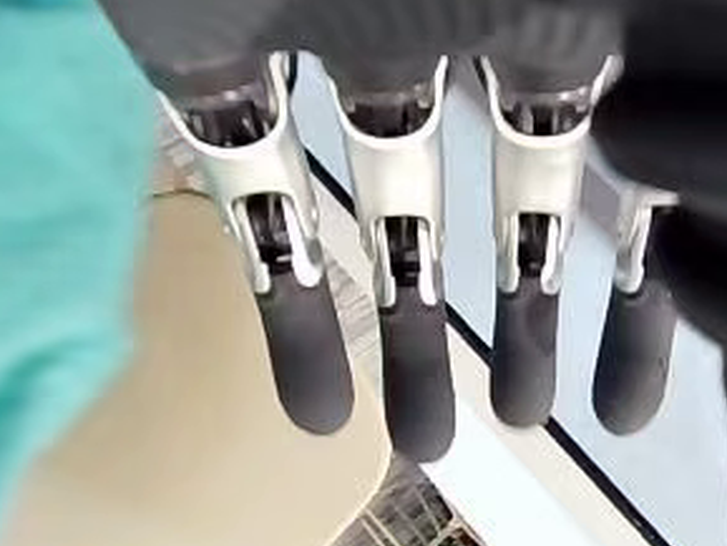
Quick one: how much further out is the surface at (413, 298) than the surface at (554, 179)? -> Roughly 3.3 centimetres.
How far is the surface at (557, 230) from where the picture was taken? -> Roughly 13.5 centimetres.
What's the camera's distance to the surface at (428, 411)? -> Roughly 16.6 centimetres.
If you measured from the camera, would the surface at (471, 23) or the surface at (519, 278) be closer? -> The surface at (471, 23).
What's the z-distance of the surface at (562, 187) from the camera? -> Roughly 12.0 centimetres.
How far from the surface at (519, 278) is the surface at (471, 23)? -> Roughly 9.0 centimetres.
